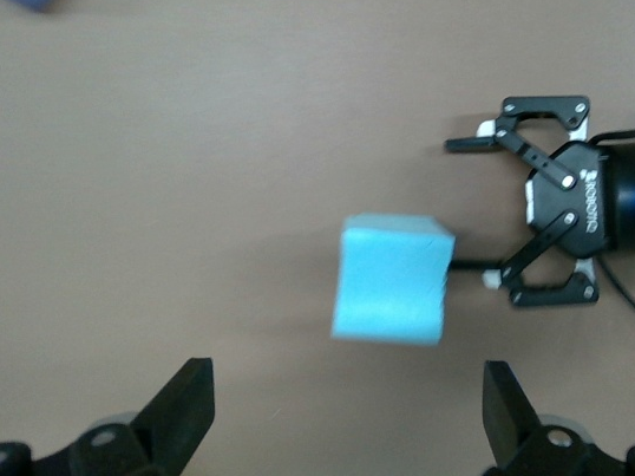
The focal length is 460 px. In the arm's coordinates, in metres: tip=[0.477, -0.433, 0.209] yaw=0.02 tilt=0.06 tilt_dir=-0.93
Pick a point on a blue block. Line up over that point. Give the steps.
Blue block: at (394, 254)
Going straight down, the gripper lands at: (355, 286)
Error right in the image ~ 0.022 m
Error up in the image ~ 0.018 m
Image right, in the arm's axes = (cos(yaw), sin(yaw)) = (cos(0.02), sin(0.02)) = (1.000, 0.020)
Image up, in the arm's axes = (-sin(yaw), cos(yaw)) = (-0.020, 1.000)
Move = error right * image right + error up * image up = 0.022 * (1.000, 0.020) + 0.018 * (-0.020, 1.000) = (0.022, 0.018) m
New position = tip + move = (0.477, -0.433) + (0.022, 0.018) = (0.499, -0.415) m
Distance to move = sqrt(0.022**2 + 0.018**2) = 0.028 m
Lined up before the move (within 0.02 m)? 0.028 >= 0.02, so no
